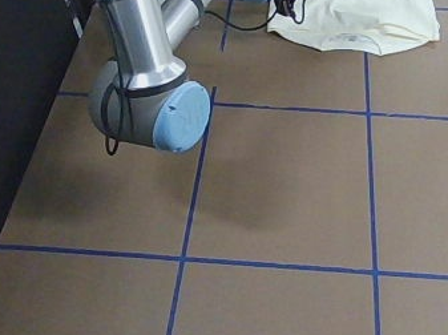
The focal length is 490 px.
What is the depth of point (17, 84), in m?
1.163
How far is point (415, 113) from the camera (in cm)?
123.7
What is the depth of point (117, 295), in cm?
97.9
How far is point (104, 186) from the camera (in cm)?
111.8
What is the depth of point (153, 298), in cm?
97.8
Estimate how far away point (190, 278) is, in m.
0.998
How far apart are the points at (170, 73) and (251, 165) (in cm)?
44.3
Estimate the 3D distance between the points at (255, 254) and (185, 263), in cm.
14.6
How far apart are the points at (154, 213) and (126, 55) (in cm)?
46.2
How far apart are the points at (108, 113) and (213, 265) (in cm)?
40.1
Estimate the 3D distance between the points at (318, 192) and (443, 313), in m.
0.350
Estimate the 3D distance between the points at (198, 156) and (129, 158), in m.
0.163
